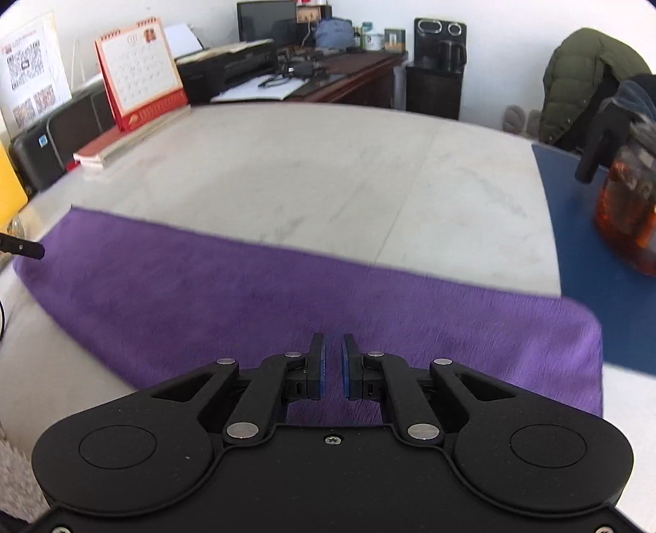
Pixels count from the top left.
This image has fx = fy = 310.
The surface at (142, 281) further away than the surface at (144, 137)?
no

Compute the depth of the surface at (417, 60) in camera coordinates. A rough figure will do.
approximately 141 cm

From where this photo was taken, how far away is the surface at (422, 153)? A rough figure will do.
approximately 36 cm

The surface at (422, 153) and the surface at (212, 173): distance? A rough figure will do.
approximately 27 cm

